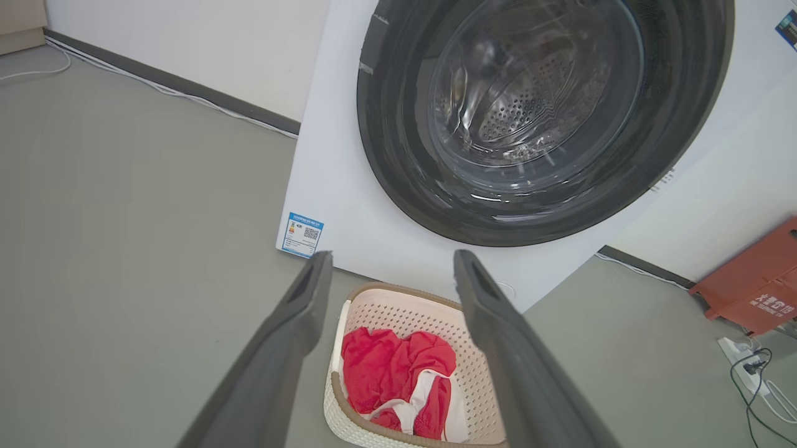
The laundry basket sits 0.611 meters from the camera.
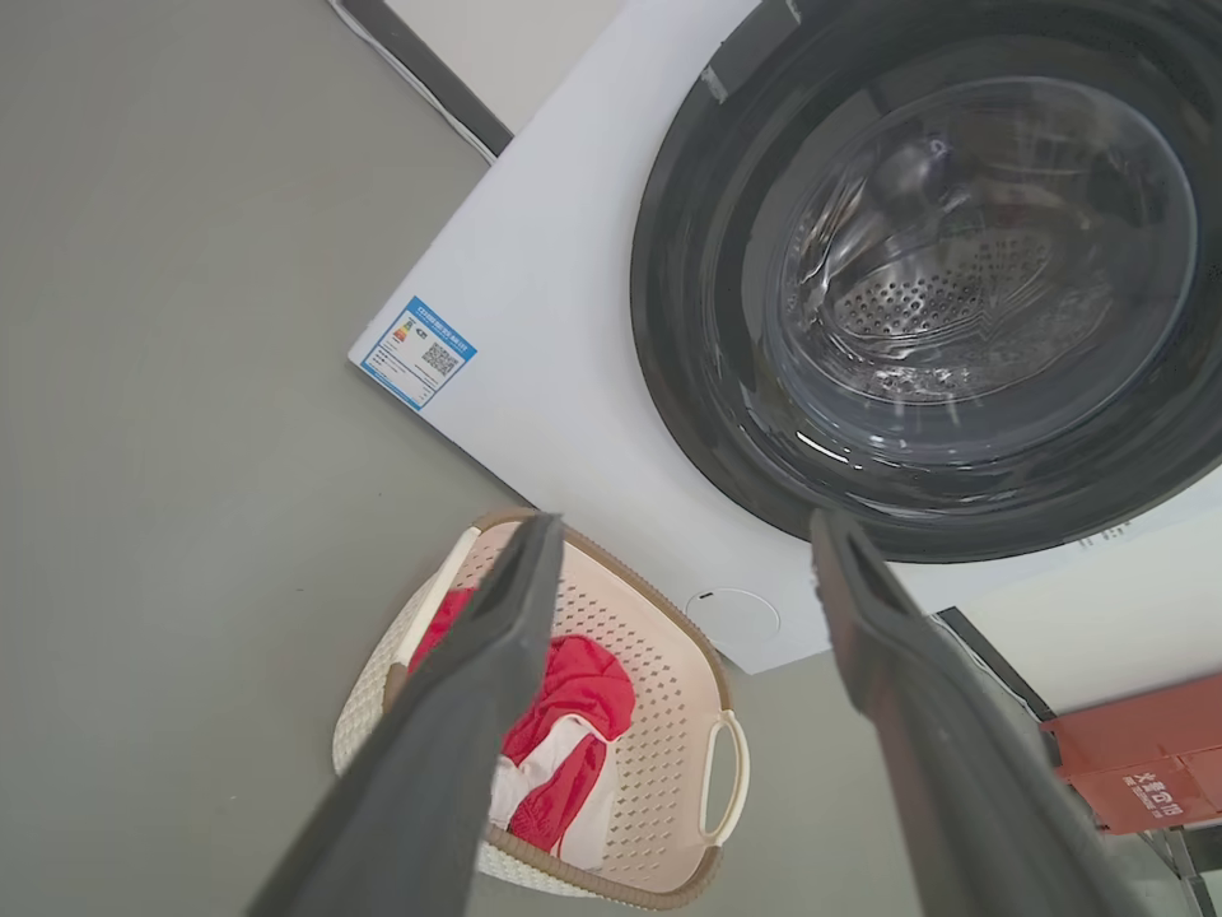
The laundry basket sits 0.521 meters from the camera.
